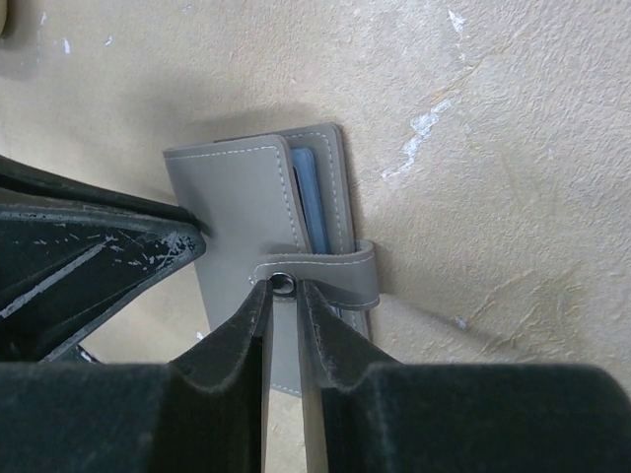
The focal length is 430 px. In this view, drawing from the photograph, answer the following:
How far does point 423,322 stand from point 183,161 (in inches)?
4.22

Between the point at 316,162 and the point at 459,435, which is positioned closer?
the point at 459,435

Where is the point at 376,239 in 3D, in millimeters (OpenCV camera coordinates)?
(21, 1, 149)

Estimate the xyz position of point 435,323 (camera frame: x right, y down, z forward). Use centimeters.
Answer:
(4.1, 3.0, 14.8)

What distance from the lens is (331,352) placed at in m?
0.083

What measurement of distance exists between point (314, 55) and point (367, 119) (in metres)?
0.027

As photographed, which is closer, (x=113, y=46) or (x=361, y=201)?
(x=361, y=201)

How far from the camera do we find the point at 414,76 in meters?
0.124

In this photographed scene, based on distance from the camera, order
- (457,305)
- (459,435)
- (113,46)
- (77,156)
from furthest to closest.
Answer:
(77,156) > (113,46) > (457,305) > (459,435)

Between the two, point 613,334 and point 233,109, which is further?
point 233,109

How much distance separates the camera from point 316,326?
9.9cm

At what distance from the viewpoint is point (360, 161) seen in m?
0.142

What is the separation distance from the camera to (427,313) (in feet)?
0.486

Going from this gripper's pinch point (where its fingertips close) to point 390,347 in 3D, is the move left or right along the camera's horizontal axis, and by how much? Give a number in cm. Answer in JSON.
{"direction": "right", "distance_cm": 3.9}

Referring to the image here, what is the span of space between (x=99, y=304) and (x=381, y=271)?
10.2 cm

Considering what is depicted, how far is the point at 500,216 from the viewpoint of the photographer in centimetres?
12.4

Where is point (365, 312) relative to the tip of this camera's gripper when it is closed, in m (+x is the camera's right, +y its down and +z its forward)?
(0.029, 0.011, 0.013)

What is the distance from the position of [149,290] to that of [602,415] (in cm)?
24.4

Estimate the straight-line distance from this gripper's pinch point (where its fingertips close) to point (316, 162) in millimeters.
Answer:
44

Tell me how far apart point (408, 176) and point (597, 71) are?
0.053 meters

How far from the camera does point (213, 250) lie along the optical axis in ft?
0.572

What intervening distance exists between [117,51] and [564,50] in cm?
17.5

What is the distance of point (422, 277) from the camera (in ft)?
0.474

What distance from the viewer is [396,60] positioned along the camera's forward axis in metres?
0.125

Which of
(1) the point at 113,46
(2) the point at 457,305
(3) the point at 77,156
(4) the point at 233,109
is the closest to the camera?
(2) the point at 457,305

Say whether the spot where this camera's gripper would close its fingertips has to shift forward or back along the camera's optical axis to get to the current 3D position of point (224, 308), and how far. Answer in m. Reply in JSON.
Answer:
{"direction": "forward", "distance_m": 0.038}

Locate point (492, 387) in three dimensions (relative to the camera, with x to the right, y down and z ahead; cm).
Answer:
(1.4, 1.2, 3.3)
